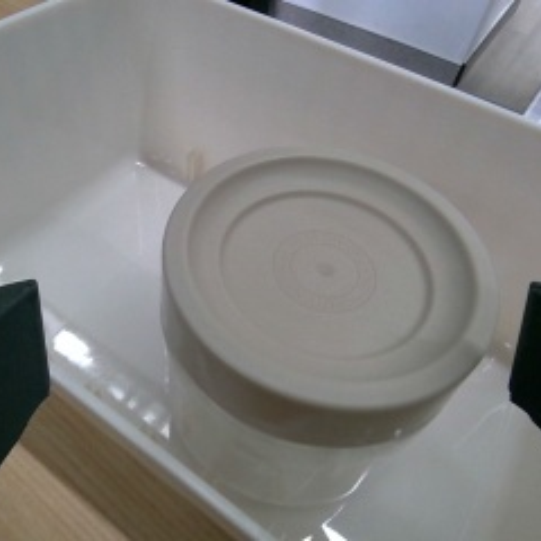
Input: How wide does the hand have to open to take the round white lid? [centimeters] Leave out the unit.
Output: 7.3
